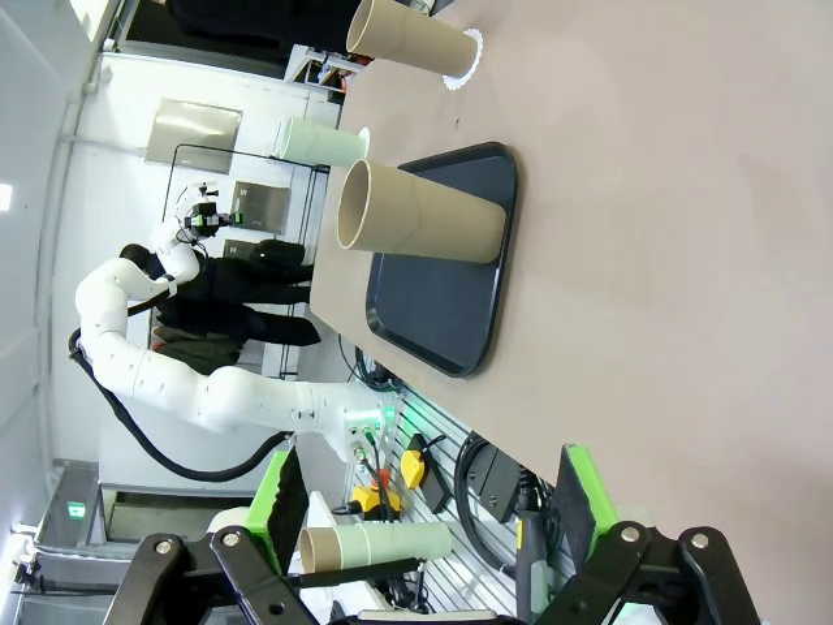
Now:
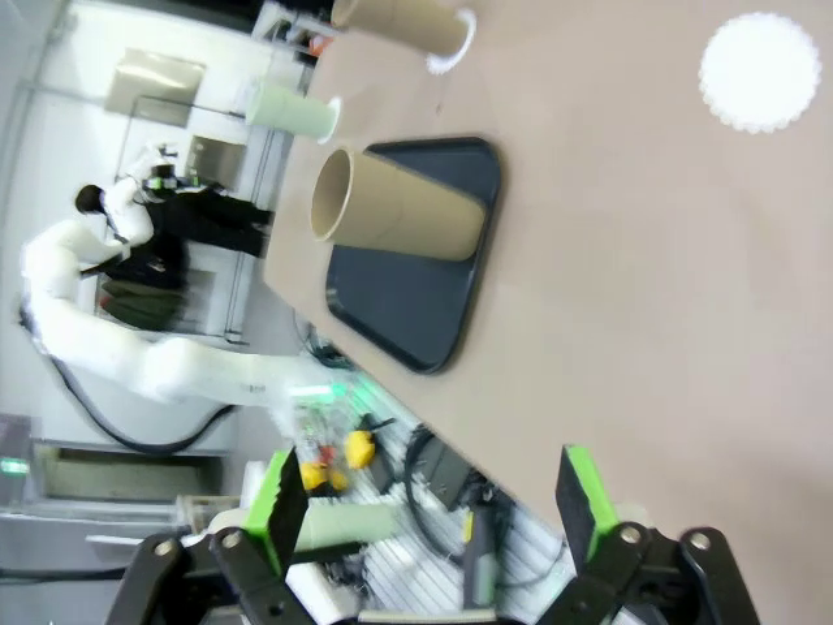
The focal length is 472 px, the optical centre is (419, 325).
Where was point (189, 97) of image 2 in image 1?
[228, 143]
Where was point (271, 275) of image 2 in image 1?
[315, 303]
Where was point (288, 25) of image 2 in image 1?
[318, 66]
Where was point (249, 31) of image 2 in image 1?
[281, 75]
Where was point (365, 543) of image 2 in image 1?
[423, 560]
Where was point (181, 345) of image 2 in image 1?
[231, 375]
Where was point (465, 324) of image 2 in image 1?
[496, 325]
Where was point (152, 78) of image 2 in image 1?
[190, 127]
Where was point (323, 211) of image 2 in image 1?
[348, 222]
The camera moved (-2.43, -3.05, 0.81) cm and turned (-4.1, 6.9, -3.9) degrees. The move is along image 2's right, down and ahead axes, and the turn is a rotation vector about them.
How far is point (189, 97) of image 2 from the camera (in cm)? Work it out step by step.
Match in image 1: (228, 143)
Lens distortion: too large to triangulate
Estimated depth ≈ 338.6 cm
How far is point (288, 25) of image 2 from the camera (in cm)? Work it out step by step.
Match in image 1: (318, 66)
Lens distortion: too large to triangulate
Estimated depth ≈ 291.4 cm
